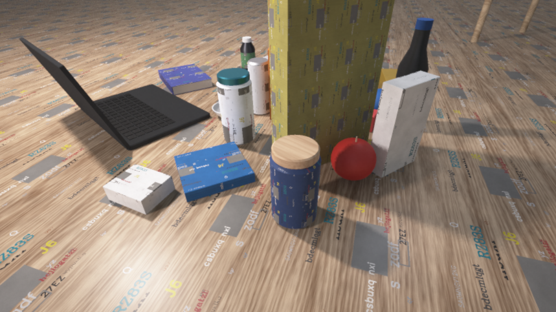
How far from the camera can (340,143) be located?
19.72 inches

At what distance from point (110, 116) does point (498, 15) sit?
228.1 centimetres

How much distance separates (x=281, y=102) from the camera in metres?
0.45

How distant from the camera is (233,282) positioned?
0.36 metres

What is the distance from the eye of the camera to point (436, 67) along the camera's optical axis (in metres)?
1.02

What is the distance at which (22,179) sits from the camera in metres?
0.54

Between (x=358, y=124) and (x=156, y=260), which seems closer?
(x=156, y=260)

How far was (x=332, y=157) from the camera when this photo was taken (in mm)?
505

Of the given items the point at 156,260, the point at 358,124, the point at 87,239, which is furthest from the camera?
the point at 358,124

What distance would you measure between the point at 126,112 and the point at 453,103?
2.838 feet

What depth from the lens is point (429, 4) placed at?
7.523 feet

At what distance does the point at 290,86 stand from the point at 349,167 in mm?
166

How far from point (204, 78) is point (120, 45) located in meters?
0.75

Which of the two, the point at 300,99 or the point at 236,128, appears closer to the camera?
the point at 300,99

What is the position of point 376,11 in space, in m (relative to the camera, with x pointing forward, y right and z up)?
(0.439, 0.151, 0.222)

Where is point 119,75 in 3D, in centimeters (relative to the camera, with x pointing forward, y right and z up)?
(100.7, -55.7, 28.5)

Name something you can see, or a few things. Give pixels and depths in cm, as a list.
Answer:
- jar (294, 180): 36.8 cm
- can (259, 84): 68.5 cm
- book (184, 79): 88.7 cm
- box (140, 188): 46.2 cm

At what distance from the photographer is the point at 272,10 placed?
0.40m
